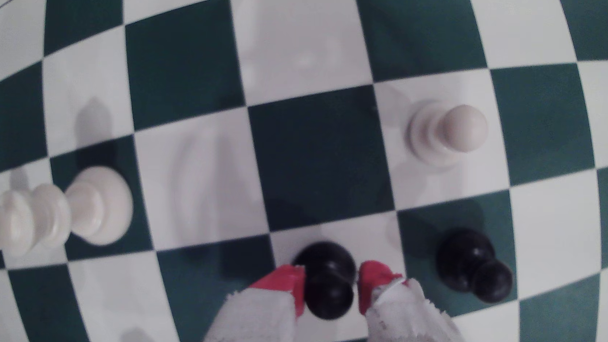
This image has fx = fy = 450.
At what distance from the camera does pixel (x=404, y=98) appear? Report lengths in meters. ~0.127 m
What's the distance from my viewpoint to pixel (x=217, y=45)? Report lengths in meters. ~0.129 m
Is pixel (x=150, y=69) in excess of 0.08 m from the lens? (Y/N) Y
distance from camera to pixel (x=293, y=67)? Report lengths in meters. ~0.129 m
